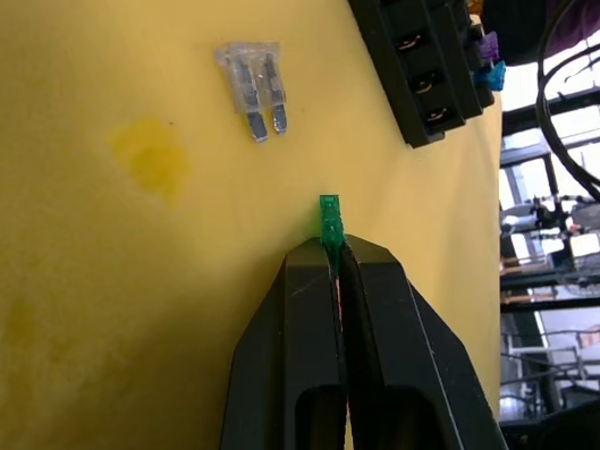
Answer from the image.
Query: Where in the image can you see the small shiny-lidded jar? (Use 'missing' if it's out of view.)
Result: missing
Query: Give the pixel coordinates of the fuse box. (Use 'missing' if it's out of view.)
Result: (406, 36)
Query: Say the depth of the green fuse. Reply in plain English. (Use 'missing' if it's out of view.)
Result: Close to 10 cm.
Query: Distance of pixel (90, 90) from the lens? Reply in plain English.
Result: 7 cm from the camera.
